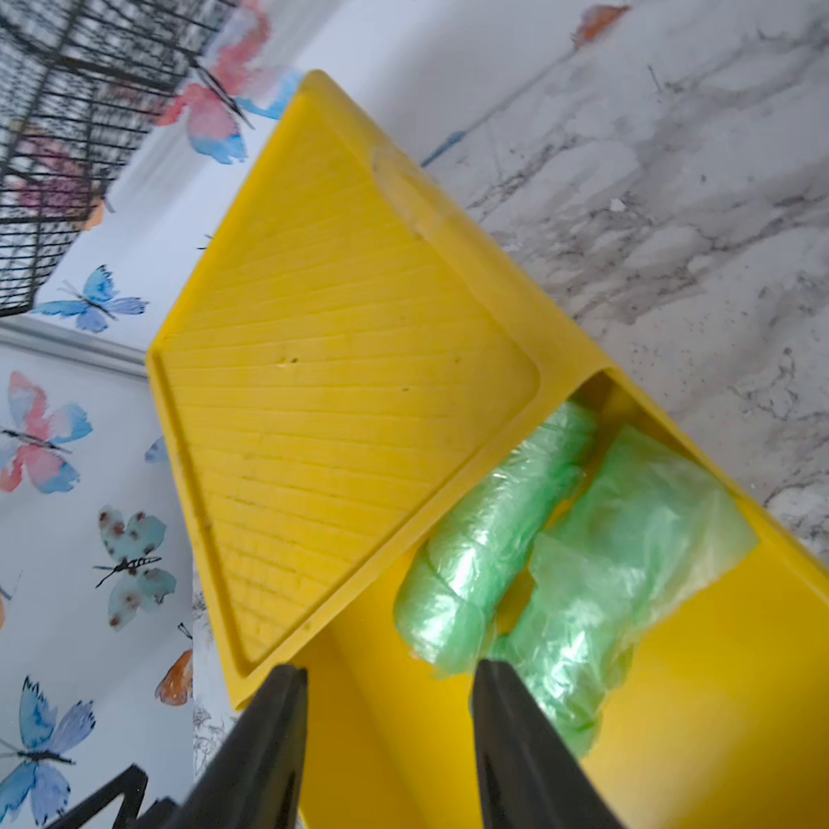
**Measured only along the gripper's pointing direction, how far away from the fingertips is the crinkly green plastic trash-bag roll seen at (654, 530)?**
Approx. 1.8 inches.

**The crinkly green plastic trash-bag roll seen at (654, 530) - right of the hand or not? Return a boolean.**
True

